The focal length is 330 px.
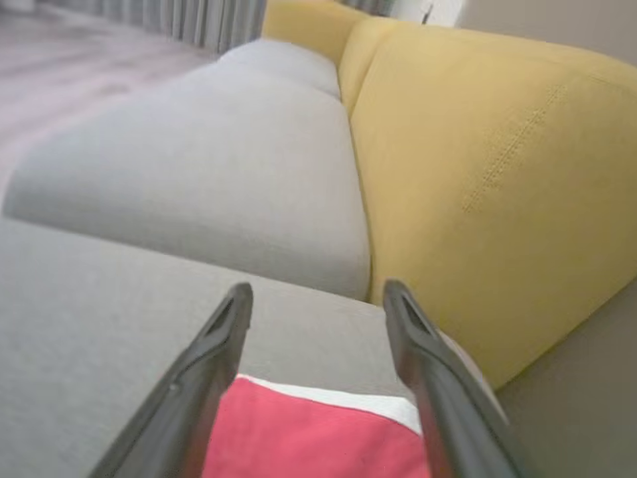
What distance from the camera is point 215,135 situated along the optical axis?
62.2 cm

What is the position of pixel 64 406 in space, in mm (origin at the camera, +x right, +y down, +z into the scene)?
(-157, 103, 187)

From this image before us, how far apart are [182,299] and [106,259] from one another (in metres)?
0.086

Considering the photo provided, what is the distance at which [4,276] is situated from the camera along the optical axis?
0.828 feet

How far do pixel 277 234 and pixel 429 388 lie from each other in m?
0.425

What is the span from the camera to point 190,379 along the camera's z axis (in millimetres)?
71

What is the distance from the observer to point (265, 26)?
236.6cm

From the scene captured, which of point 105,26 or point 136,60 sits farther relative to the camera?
point 105,26

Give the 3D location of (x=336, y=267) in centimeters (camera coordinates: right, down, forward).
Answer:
(2.8, 4.4, 50.5)

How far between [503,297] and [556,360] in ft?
0.618

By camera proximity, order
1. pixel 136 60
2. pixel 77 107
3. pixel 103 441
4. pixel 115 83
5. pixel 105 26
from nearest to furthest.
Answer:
pixel 103 441
pixel 77 107
pixel 115 83
pixel 136 60
pixel 105 26

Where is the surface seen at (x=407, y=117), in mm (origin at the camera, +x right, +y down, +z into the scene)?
(172, -235, 661)

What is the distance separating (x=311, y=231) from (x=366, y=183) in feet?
1.024

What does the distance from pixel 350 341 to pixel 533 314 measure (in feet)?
1.050

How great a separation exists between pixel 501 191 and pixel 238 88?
0.798m

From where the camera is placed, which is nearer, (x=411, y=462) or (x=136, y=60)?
(x=411, y=462)

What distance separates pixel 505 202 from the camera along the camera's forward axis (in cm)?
38.3

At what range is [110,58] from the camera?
2058 millimetres

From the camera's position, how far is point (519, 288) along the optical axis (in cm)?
44.5

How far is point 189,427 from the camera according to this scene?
0.201 feet

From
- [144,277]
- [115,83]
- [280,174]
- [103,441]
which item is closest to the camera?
[103,441]

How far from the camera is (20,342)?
0.690 feet

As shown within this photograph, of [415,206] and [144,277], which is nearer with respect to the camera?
[144,277]
